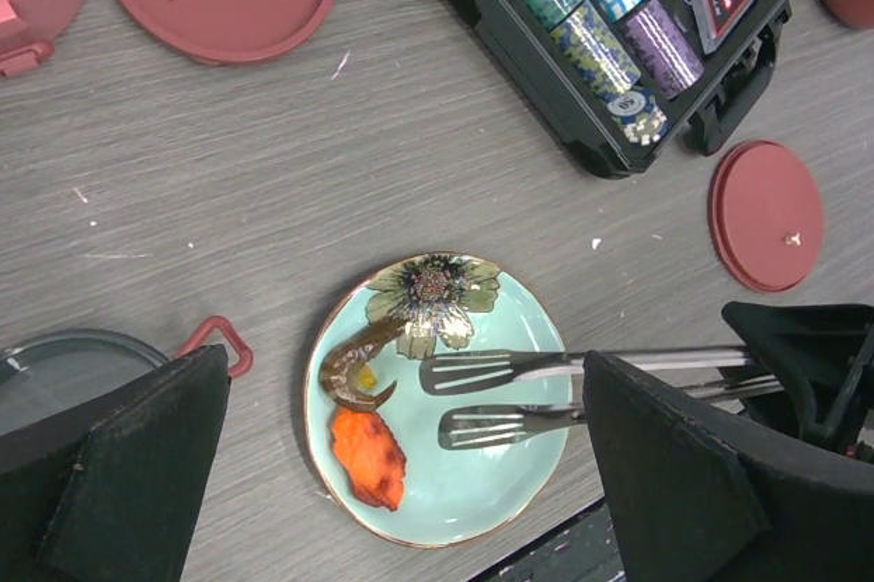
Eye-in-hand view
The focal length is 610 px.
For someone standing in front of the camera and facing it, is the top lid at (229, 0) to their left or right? Right.
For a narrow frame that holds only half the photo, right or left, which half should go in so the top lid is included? Left.
